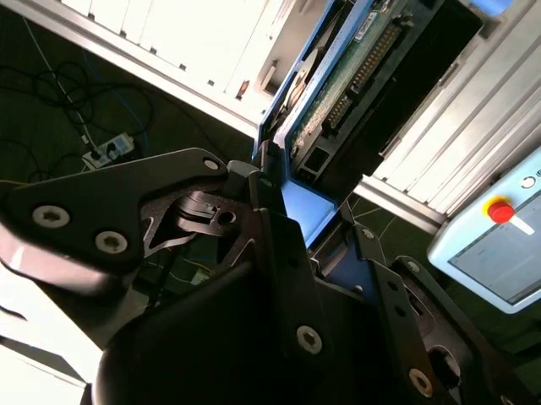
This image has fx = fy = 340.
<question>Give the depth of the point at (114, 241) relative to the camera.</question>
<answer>7.0 centimeters from the camera.</answer>
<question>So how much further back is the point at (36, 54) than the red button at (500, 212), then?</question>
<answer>That's about 77.4 centimeters.</answer>
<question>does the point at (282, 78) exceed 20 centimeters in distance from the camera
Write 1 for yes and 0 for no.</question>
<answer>1</answer>
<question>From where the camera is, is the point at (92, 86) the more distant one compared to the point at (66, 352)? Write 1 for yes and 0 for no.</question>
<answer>1</answer>
